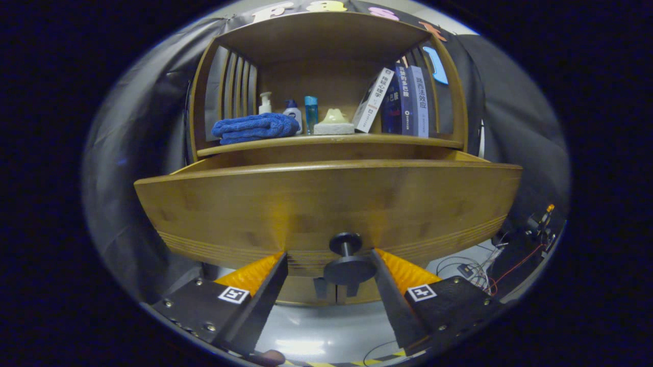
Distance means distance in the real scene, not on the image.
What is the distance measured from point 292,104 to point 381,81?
290 millimetres

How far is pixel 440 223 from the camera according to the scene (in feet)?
0.46

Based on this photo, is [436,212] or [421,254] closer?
[436,212]

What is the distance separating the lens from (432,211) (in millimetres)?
131

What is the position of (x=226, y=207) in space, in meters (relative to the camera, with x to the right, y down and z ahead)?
(-0.088, 0.017, 0.122)

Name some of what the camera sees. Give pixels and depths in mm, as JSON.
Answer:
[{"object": "white pump bottle", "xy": [265, 103], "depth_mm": 455}, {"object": "folded blue towel", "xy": [255, 127], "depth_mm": 279}, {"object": "wooden drawer", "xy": [327, 204], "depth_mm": 123}, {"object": "pale box", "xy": [333, 127], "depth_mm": 268}]

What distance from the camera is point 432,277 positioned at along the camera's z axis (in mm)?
83

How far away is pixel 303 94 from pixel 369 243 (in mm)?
599

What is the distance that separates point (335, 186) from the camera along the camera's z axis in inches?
4.59

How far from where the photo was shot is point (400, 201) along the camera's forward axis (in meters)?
0.12

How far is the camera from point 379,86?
1.160 feet

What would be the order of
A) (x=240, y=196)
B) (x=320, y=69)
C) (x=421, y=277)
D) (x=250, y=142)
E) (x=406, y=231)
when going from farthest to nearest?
1. (x=320, y=69)
2. (x=250, y=142)
3. (x=406, y=231)
4. (x=240, y=196)
5. (x=421, y=277)

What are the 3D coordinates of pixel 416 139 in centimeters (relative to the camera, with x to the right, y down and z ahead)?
(14.8, -10.0, 24.7)

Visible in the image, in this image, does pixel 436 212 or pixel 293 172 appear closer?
pixel 293 172

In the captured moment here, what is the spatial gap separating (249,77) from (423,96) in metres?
0.58

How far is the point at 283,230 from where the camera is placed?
0.435 ft

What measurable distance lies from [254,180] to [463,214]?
0.675 ft

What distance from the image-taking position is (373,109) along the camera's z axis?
382mm
